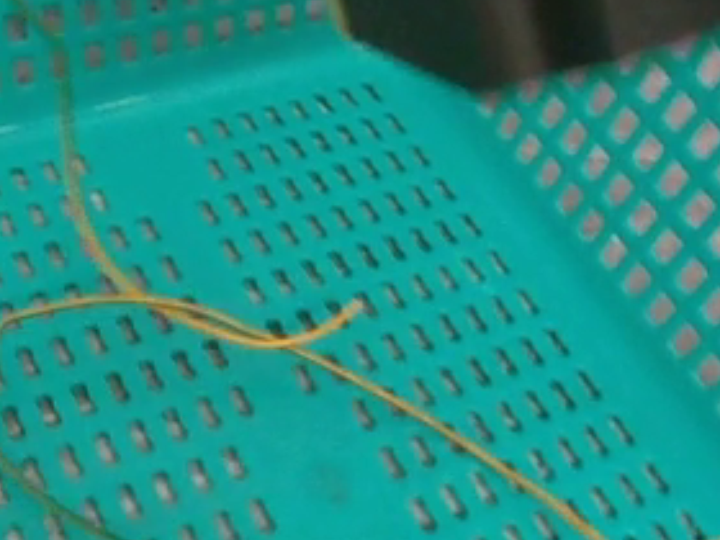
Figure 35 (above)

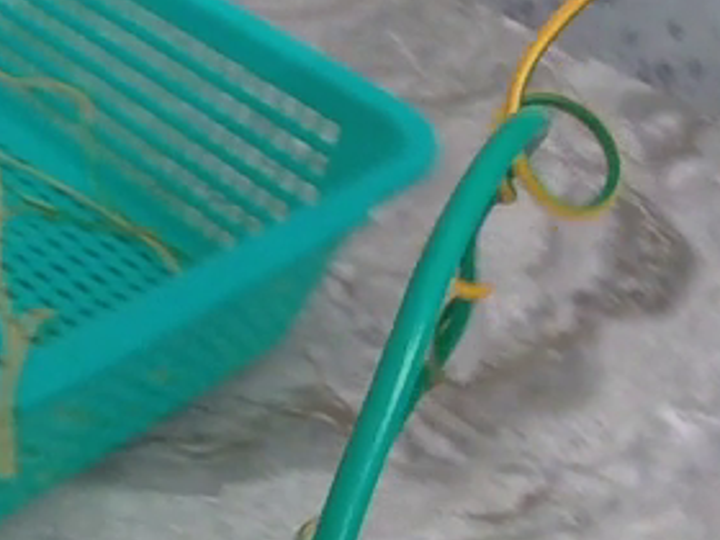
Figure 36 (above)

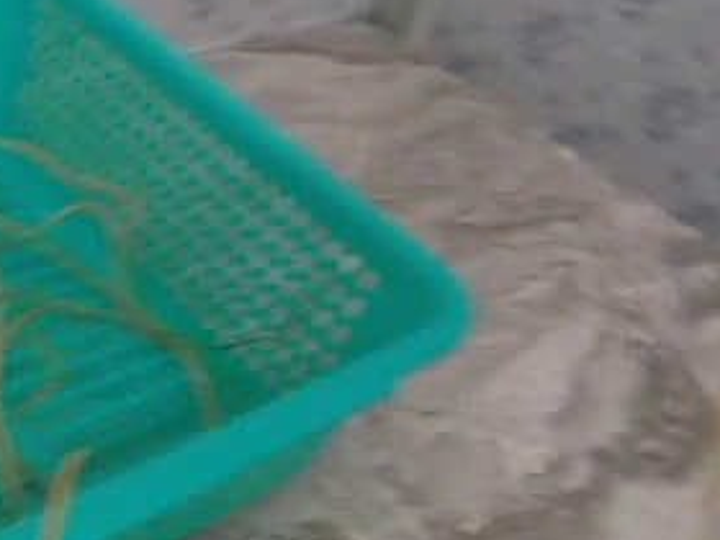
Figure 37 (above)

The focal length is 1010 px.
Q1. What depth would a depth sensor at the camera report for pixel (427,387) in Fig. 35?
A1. approx. 10.4 in

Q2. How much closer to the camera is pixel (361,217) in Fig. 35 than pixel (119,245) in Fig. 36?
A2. 5.9 in

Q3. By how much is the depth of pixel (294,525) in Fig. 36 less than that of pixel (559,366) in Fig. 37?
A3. 7.0 in

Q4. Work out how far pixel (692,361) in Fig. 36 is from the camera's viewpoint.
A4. approx. 18.5 in

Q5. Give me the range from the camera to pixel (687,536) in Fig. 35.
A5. approx. 9.8 in

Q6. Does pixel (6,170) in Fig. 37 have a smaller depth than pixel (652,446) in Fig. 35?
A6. no

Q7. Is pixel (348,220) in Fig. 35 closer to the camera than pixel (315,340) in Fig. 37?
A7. yes

